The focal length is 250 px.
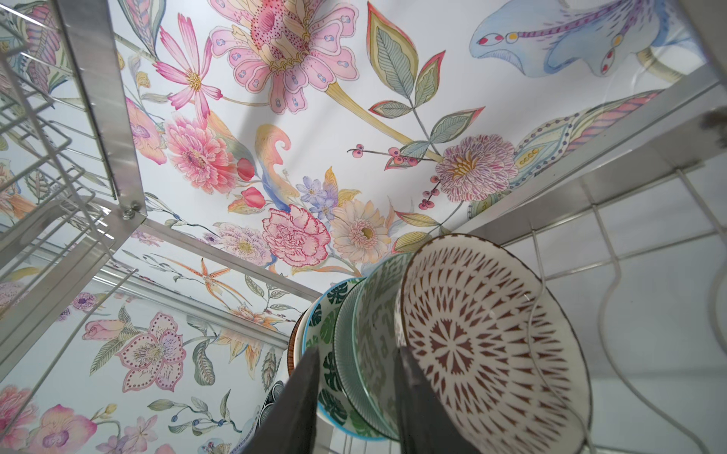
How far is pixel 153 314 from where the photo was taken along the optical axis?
26.44 inches

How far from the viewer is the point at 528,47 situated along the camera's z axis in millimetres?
227

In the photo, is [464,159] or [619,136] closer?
[619,136]

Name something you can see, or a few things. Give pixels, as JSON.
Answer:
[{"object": "brown-patterned bowl", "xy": [472, 346]}, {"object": "green leaf bowl", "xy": [329, 354]}]

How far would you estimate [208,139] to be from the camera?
1.147 feet

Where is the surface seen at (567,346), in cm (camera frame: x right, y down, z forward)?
(13.1, 7.6, 15.6)

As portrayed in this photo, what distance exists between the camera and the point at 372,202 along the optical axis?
37.5 centimetres

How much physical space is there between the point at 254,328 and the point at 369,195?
0.608 metres

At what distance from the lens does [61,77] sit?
31.9cm

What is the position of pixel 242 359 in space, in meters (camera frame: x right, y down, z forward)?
(-0.319, 0.388, 0.728)

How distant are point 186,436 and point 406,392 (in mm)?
793

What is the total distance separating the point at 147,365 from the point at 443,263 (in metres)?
0.780

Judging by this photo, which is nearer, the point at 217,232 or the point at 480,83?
the point at 480,83

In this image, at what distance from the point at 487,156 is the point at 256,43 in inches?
10.89

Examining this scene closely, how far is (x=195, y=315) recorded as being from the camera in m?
0.710

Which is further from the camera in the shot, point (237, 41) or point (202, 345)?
point (202, 345)

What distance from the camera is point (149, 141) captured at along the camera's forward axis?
36.8 centimetres

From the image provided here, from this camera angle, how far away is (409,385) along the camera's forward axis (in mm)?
72
